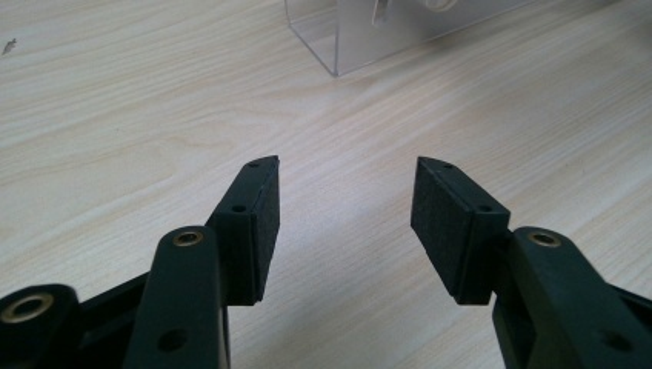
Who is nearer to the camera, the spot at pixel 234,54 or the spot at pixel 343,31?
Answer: That's the spot at pixel 343,31.
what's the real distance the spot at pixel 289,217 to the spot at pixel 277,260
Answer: Best guess: 0.021 m.
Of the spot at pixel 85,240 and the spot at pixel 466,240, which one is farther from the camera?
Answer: The spot at pixel 85,240, by depth.
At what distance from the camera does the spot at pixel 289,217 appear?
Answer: Roughly 0.157 m.
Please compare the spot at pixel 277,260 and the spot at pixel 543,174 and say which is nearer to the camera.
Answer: That would be the spot at pixel 277,260.
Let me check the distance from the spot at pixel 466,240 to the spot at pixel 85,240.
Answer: About 0.157 m.
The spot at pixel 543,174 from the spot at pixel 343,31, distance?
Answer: Estimated: 0.129 m.
